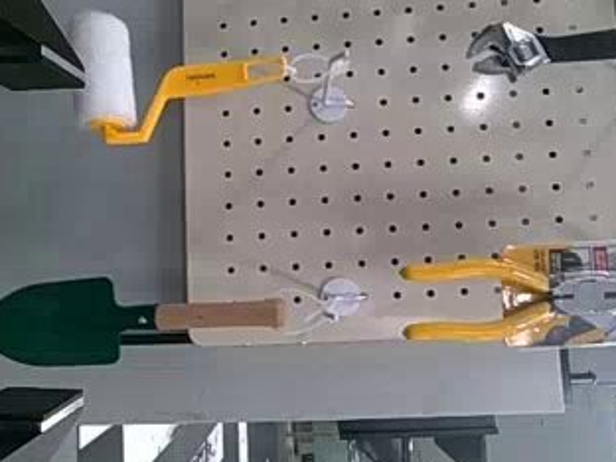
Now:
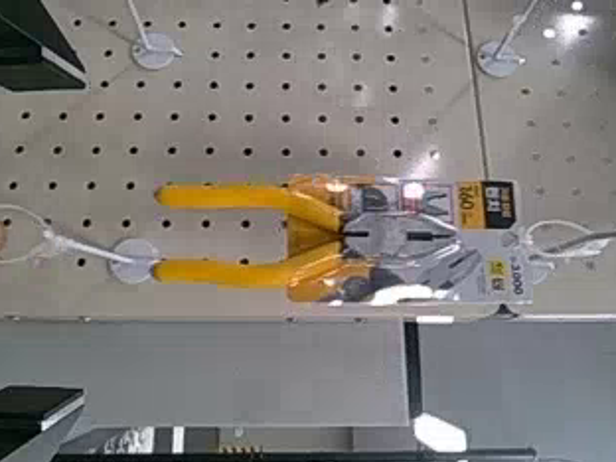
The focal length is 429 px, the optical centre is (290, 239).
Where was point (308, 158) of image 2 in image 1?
[477, 198]
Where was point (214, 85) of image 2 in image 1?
[386, 133]
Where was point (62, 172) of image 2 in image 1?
[267, 224]
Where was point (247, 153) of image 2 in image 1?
[423, 195]
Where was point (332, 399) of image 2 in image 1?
[501, 394]
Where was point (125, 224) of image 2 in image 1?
[327, 265]
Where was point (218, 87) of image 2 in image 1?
[389, 135]
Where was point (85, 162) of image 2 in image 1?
[285, 214]
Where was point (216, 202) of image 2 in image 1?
[444, 274]
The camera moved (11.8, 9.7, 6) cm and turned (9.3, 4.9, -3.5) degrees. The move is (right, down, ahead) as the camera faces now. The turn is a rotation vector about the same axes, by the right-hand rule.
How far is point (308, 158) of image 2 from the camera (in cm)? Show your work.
Match in image 1: (477, 198)
Lens distortion: small
With the camera's turn undone = (477, 198) rotated by (-9.3, -4.9, 3.5) degrees = (435, 278)
Shift in x = 435 - 308 = 127 px
Pixels from centre = 435 - 290 = 145 px
Depth = (focal length * move right - pixels from centre * move ahead) / shift = (429 * 11.8 - 145 * 6) / 127 = (5062.2 - 870) / 127 = 4192.2 / 127 = 33.0 cm
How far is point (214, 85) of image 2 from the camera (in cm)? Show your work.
Match in image 1: (386, 133)
Lens distortion: small
With the camera's turn undone = (386, 133) rotated by (-9.3, -4.9, 3.5) degrees = (350, 210)
Shift in x = 350 - 214 = 136 px
Pixels from centre = 350 - 290 = 60 px
Depth = (focal length * move right - pixels from centre * move ahead) / shift = (429 * 11.8 - 60 * 6) / 136 = (5062.2 - 360) / 136 = 4702.2 / 136 = 34.6 cm
